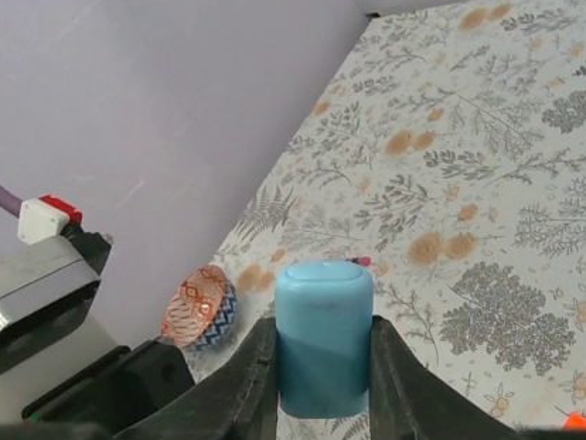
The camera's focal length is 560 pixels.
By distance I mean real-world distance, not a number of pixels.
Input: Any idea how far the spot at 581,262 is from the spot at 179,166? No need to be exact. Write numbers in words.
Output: Five hundred eighty-six millimetres.
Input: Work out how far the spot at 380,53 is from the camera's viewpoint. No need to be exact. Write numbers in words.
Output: Eight hundred fifty-two millimetres.
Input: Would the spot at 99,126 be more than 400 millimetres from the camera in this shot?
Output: Yes.
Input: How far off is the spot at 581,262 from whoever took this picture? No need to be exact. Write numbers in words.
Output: Four hundred twenty-five millimetres.
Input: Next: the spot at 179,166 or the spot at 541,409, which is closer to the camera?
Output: The spot at 541,409.
